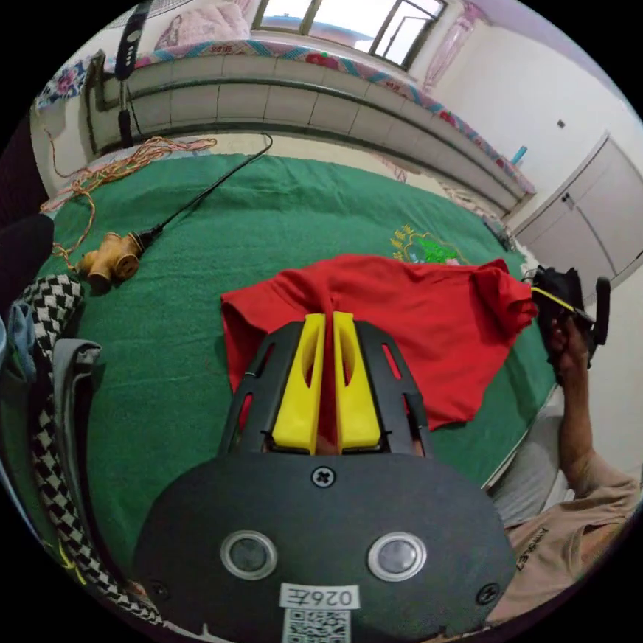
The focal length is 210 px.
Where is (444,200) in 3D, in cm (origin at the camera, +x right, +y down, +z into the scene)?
(42.4, -42.2, 57.3)

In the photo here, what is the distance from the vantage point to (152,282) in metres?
0.222

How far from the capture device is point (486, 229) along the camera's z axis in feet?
2.049

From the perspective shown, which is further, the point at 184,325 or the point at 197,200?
the point at 197,200

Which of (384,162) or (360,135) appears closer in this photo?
(384,162)

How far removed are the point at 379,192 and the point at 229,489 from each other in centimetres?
55.6

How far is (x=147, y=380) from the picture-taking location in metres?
0.177

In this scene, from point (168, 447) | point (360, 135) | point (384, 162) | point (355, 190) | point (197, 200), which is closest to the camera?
point (168, 447)

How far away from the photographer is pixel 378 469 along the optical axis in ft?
0.157

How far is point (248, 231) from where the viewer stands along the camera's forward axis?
29.6 cm

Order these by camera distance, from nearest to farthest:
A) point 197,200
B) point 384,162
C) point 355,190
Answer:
point 197,200, point 355,190, point 384,162

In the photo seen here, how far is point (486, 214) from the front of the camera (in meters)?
0.773

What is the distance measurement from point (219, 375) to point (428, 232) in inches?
20.75

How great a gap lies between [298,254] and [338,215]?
0.146 metres

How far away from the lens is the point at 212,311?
230 mm

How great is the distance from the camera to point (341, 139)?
85.3cm

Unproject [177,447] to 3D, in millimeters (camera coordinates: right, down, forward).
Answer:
(-149, 129, 161)

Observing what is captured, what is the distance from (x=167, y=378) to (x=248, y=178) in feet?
1.196

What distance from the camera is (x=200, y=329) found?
0.217 metres

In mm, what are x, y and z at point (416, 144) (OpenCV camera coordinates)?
(571, -1075, 904)

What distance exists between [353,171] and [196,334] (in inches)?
20.28

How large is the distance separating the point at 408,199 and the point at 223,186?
0.454m

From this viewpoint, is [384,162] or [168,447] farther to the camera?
[384,162]
